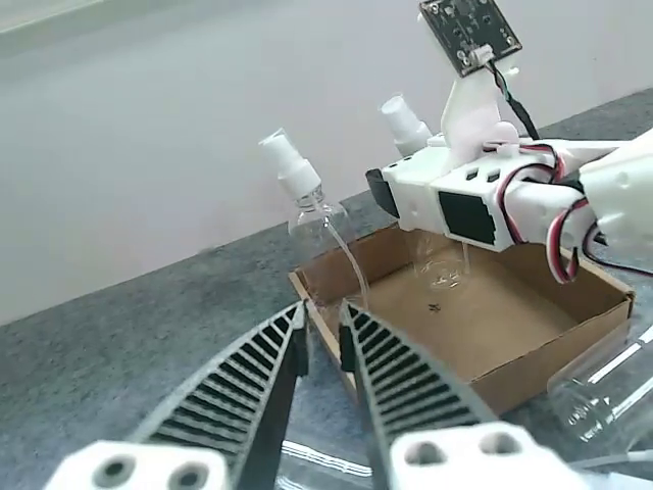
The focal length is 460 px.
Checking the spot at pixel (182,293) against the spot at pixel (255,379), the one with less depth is the spot at pixel (255,379).
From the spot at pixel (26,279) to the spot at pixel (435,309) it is 396 millimetres.
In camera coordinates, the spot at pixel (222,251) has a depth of 482 millimetres.
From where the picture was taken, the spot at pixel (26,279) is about 456 millimetres away.
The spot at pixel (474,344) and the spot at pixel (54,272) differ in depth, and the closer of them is the spot at pixel (474,344).
